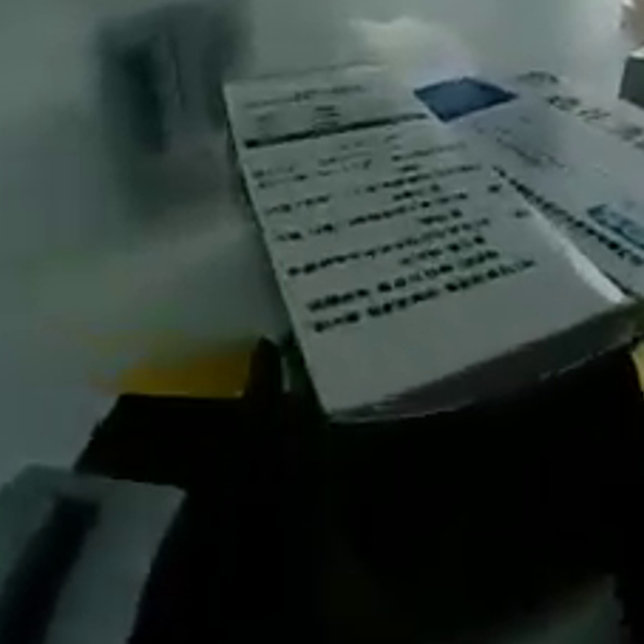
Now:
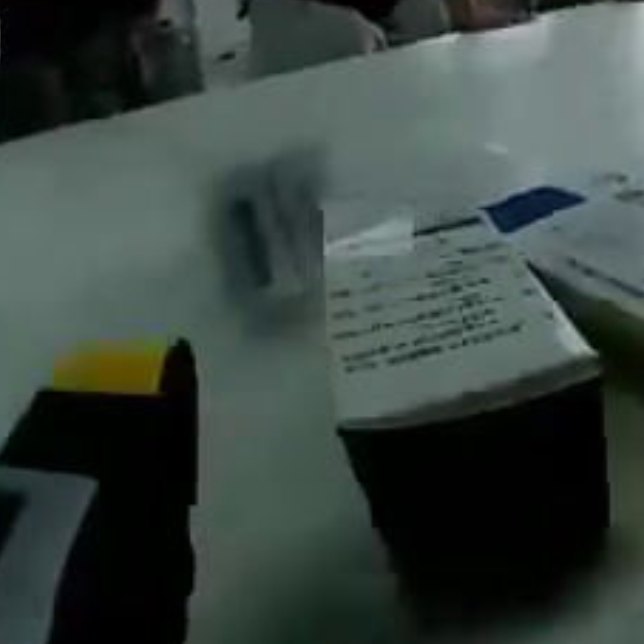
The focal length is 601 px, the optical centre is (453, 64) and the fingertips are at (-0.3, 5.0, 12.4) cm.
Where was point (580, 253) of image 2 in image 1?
[510, 165]
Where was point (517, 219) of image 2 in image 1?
[444, 110]
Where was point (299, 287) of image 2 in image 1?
[195, 155]
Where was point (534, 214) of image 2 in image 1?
[461, 107]
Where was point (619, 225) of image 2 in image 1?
[555, 137]
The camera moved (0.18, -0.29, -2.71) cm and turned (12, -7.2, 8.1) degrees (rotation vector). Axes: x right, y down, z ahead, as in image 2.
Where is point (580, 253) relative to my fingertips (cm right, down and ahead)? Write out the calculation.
In image 1: (510, 165)
Lens distortion: too large to triangulate
Depth ≈ 18.4 cm
Right of the camera ≈ 4.1 cm
Down from the camera ≈ 6.1 cm
Offset = (right, down, depth) - fingertips = (4.1, 6.1, 18.4) - (-0.3, 5.0, 12.4) = (4.4, 1.1, 6.0) cm
Would closing now pinch that exact spot? no
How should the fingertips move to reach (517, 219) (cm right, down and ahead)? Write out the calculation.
In image 1: (444, 110)
Lens distortion: too large to triangulate
Depth ≈ 21.9 cm
Right of the camera ≈ 2.4 cm
Down from the camera ≈ 5.8 cm
Offset = (right, down, depth) - fingertips = (2.4, 5.8, 21.9) - (-0.3, 5.0, 12.4) = (2.7, 0.8, 9.5) cm
Would closing now pinch that exact spot? no
